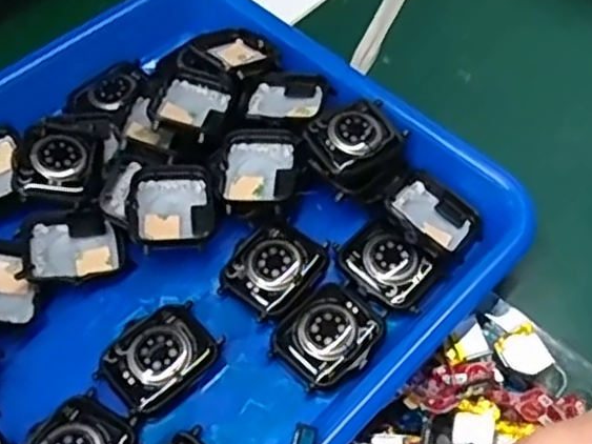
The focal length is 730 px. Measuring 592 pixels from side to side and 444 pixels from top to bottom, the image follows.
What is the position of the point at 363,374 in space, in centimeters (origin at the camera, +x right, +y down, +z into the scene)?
(2.8, 6.3, 30.0)

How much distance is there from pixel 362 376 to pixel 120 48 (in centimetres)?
23.8

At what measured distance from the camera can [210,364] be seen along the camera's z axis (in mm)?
300

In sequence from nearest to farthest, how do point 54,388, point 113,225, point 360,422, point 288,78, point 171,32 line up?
point 360,422
point 54,388
point 113,225
point 288,78
point 171,32

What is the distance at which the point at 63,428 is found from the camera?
280 mm

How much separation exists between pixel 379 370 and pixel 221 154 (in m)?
0.12

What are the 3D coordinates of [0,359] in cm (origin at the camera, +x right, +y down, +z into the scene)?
(-12.0, 5.6, 30.1)

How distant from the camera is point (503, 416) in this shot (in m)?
0.28

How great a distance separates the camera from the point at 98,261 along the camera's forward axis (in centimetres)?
33.0

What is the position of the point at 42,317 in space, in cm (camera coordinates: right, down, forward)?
(-10.7, 4.0, 31.3)

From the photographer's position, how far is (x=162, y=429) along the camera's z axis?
0.961 ft

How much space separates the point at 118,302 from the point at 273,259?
0.232 ft

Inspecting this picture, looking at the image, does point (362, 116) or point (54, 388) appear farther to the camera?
point (362, 116)

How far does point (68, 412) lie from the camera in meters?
0.29

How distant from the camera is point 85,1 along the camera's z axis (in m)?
1.26

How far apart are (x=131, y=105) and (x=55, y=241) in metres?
0.08

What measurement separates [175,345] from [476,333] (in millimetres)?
128

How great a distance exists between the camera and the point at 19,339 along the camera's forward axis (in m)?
0.31

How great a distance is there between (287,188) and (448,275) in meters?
0.08

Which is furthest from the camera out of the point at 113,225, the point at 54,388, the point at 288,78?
the point at 288,78

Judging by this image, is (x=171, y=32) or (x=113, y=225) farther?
(x=171, y=32)

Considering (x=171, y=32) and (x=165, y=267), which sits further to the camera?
(x=171, y=32)

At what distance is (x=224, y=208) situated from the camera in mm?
326
